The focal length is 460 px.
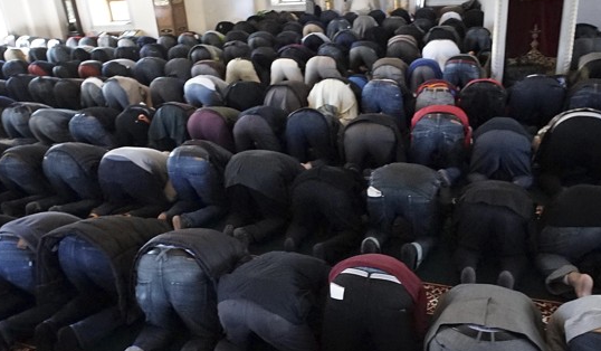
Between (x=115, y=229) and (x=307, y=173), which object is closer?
(x=115, y=229)

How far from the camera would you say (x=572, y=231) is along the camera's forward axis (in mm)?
2473

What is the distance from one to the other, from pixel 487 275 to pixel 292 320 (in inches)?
60.0

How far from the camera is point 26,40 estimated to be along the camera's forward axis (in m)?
9.35

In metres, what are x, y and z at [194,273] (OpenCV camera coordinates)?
(-0.49, 0.41, 2.19)

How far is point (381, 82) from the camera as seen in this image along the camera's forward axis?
432 cm

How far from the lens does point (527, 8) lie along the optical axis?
5.00m

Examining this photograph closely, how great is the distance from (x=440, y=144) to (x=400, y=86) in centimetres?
132

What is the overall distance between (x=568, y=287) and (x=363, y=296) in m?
1.36

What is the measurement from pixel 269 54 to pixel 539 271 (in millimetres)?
4254

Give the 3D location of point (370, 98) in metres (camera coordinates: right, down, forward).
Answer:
(0.67, -0.81, 4.40)

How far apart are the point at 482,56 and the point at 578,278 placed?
15.2ft

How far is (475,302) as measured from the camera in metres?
1.84

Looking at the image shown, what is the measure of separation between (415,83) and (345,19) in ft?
12.5

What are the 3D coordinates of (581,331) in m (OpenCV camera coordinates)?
(0.96, 0.50, 1.70)

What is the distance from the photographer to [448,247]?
3.17 meters

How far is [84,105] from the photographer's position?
5.66 metres

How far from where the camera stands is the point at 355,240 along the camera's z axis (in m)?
3.13

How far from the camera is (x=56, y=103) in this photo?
18.8 feet
